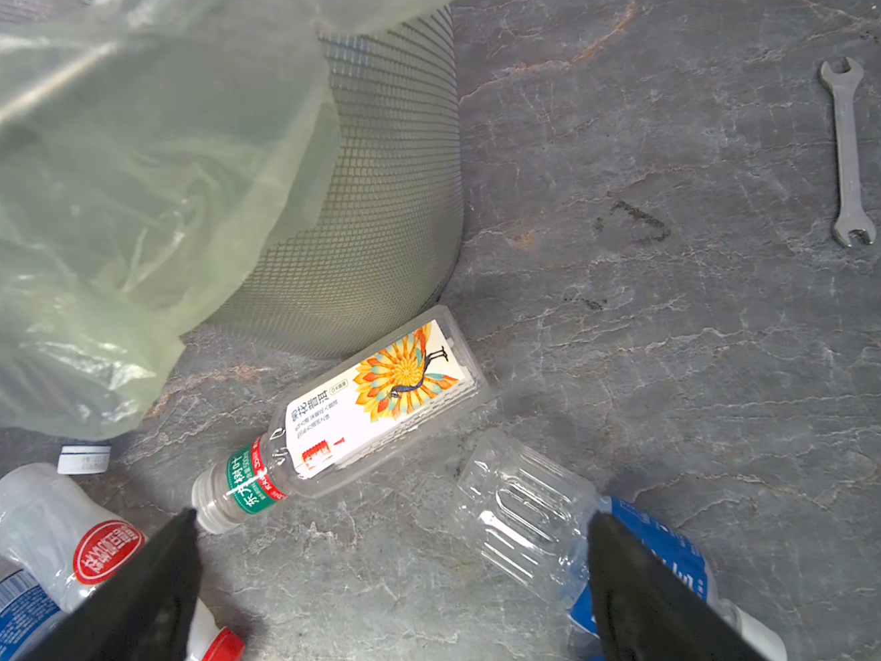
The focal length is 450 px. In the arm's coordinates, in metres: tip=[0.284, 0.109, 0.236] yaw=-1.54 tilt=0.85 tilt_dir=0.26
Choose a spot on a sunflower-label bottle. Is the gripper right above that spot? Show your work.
Sunflower-label bottle: pixel (395, 393)
Where the gripper would land: (463, 493)
Offset right in the image ≈ -0.035 m
Offset up in the image ≈ 0.051 m
Image right, in the arm's axes = (cos(yaw), sin(yaw)) = (cos(-1.54), sin(-1.54)) = (0.031, -1.000)
Image up, in the arm's axes = (-sin(yaw), cos(yaw)) = (1.000, 0.031)
Move = offset right · image right + offset up · image up = -0.035 · (0.031, -1.000) + 0.051 · (1.000, 0.031) = (0.050, 0.037) m
Goal = tip + move = (0.284, 0.109) + (0.050, 0.037) = (0.334, 0.146) m
Length of the move = √(0.050² + 0.037²) = 0.062 m
Lined up (within 0.02 m)? 0.062 ≥ 0.02, so no
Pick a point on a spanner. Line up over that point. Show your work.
Spanner: pixel (841, 81)
Where the gripper would land: (463, 493)
Offset right in the image ≈ 0.277 m
Offset up in the image ≈ 0.251 m
Image right, in the arm's axes = (cos(yaw), sin(yaw)) = (cos(-1.54), sin(-1.54)) = (0.031, -1.000)
Image up, in the arm's axes = (-sin(yaw), cos(yaw)) = (1.000, 0.031)
Move = offset right · image right + offset up · image up = 0.277 · (0.031, -1.000) + 0.251 · (1.000, 0.031) = (0.260, -0.269) m
Goal = tip + move = (0.284, 0.109) + (0.260, -0.269) = (0.544, -0.160) m
Length of the move = √(0.260² + (-0.269)²) = 0.374 m
Lined up before moving (within 0.02 m)? 0.374 ≥ 0.02, so no
